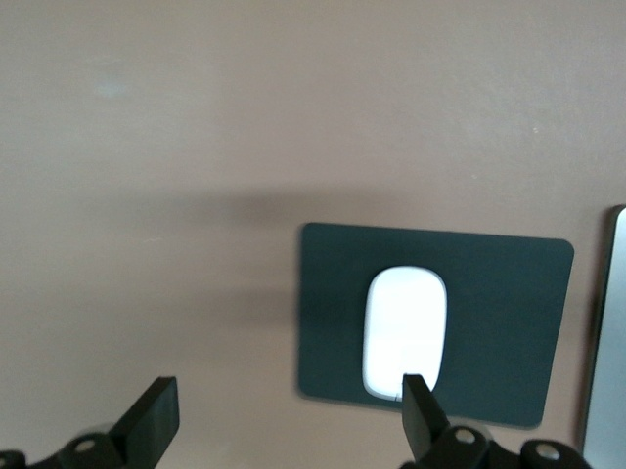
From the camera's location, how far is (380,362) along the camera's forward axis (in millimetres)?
307

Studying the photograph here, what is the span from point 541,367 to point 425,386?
0.710ft

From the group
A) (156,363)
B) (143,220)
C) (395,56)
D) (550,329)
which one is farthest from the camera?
(156,363)

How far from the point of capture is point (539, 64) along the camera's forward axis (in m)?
0.249

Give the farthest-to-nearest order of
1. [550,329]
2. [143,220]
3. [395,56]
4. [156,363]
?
1. [156,363]
2. [143,220]
3. [550,329]
4. [395,56]

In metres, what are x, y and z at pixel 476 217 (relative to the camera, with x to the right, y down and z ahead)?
(0.119, -0.016, 0.279)

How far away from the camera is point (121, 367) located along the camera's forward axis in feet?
1.202

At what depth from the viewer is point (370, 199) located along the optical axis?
0.948 feet

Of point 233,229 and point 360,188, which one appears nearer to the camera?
point 360,188

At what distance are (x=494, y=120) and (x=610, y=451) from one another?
0.274 m

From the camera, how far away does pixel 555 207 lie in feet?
0.880

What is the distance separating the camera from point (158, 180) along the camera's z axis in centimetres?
31.4

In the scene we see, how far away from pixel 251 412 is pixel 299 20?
13.12 inches

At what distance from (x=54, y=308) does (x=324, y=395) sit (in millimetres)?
272

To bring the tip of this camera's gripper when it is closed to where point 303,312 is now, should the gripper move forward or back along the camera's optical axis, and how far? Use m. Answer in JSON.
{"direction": "forward", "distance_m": 0.156}

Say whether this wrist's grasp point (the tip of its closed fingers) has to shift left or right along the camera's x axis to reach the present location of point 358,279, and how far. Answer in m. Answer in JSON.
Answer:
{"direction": "right", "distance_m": 0.044}

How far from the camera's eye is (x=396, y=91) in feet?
0.879

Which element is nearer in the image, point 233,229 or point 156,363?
point 233,229

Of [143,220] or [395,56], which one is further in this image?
[143,220]

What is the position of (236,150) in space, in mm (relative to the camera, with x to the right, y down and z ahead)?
(-63, -69, 298)

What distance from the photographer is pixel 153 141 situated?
30.7 cm

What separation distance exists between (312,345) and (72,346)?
0.791 ft

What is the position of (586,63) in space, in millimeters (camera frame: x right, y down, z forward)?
(176, -115, 245)

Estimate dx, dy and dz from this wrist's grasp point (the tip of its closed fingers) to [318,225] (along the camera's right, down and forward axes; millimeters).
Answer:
(12, -73, 136)

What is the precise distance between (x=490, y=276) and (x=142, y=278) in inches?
11.54

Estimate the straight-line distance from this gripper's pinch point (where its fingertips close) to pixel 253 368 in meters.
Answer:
0.191

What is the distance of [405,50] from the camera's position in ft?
0.856
